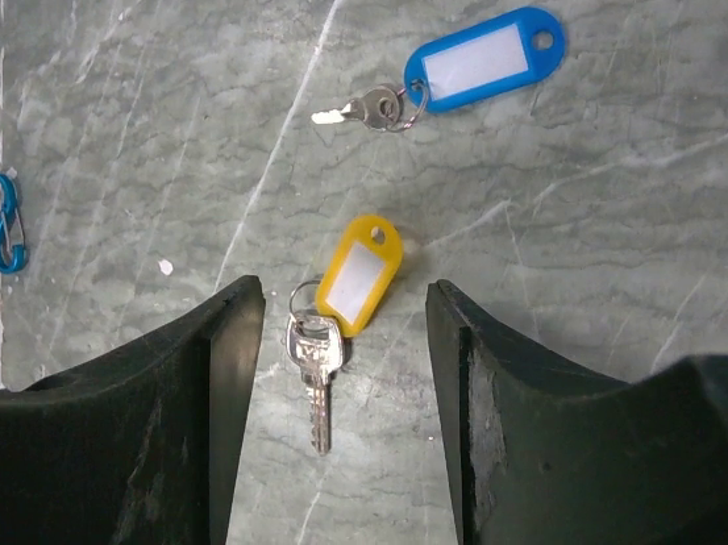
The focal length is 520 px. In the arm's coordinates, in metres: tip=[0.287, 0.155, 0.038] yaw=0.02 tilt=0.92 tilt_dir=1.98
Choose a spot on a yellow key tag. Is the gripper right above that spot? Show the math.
Yellow key tag: pixel (361, 271)
Spot straight below the gripper: (382, 274)
Offset right in the image ≈ -0.008 m
Offset up in the image ≈ 0.000 m
Image right, in the arm's axes = (cos(yaw), sin(yaw)) = (cos(0.02), sin(0.02)) = (1.000, 0.020)
Image up, in the arm's axes = (-sin(yaw), cos(yaw)) = (-0.020, 1.000)
Move = offset right · image right + offset up · image up = -0.008 · (1.000, 0.020) + 0.000 · (-0.020, 1.000) = (-0.008, 0.000) m
Target = tip + move = (0.287, 0.155) + (-0.008, 0.000) = (0.279, 0.155) m
Length of the move = √((-0.008)² + 0.000²) = 0.008 m
Lined up (within 0.02 m)? 0.008 < 0.02, so yes
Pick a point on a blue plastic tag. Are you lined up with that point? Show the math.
Blue plastic tag: pixel (504, 54)
Spot straight below the gripper: (382, 274)
Offset right in the image ≈ 0.037 m
Offset up in the image ≈ 0.067 m
Image right, in the arm's axes = (cos(yaw), sin(yaw)) = (cos(0.02), sin(0.02)) = (1.000, 0.020)
Image up, in the arm's axes = (-sin(yaw), cos(yaw)) = (-0.020, 1.000)
Move = offset right · image right + offset up · image up = 0.037 · (1.000, 0.020) + 0.067 · (-0.020, 1.000) = (0.036, 0.068) m
Target = tip + move = (0.287, 0.155) + (0.036, 0.068) = (0.323, 0.223) m
Length of the move = √(0.036² + 0.068²) = 0.077 m
Lined up (within 0.02 m)? 0.077 ≥ 0.02, so no
